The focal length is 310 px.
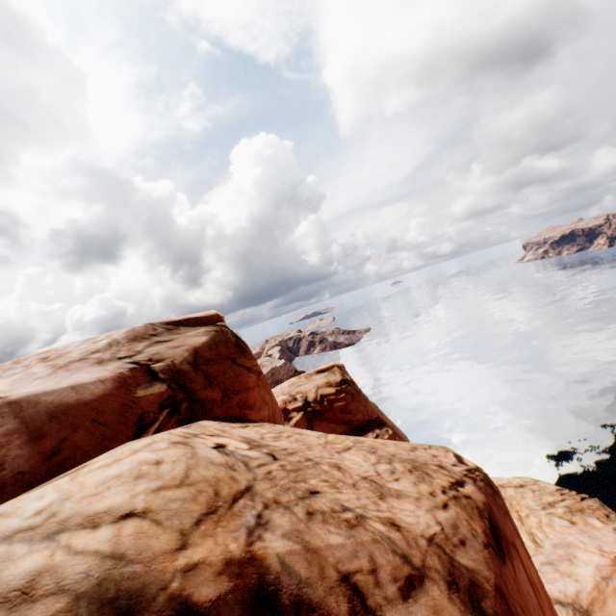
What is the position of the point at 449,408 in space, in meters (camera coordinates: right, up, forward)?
(24.78, -17.68, 54.12)

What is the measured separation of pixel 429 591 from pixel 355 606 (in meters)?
1.21

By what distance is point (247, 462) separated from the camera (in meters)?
5.73

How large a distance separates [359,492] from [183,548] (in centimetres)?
349

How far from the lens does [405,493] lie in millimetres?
6039

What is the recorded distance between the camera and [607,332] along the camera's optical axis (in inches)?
2450

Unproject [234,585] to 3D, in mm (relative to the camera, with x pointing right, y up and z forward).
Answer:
(-716, -2699, 2994)

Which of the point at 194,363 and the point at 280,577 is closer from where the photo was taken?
the point at 280,577

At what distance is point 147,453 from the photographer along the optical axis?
4895 millimetres

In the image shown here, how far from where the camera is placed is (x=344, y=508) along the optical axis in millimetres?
4918

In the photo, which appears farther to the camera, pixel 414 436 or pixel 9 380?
pixel 414 436

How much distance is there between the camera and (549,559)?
11008mm

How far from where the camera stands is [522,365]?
6072 centimetres

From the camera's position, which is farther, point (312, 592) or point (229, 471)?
point (229, 471)

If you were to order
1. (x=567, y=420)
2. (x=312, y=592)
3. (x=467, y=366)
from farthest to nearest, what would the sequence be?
(x=467, y=366) > (x=567, y=420) > (x=312, y=592)

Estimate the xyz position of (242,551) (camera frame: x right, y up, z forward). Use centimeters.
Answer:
(-72, -266, 337)

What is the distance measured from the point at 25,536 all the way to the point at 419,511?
551 centimetres

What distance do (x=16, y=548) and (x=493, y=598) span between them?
18.6ft

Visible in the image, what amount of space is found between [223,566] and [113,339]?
975 centimetres

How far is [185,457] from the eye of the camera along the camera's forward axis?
516cm

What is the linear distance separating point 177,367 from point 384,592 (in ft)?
26.6

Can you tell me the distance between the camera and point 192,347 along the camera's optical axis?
11109 millimetres

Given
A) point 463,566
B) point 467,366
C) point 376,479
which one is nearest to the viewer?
point 463,566
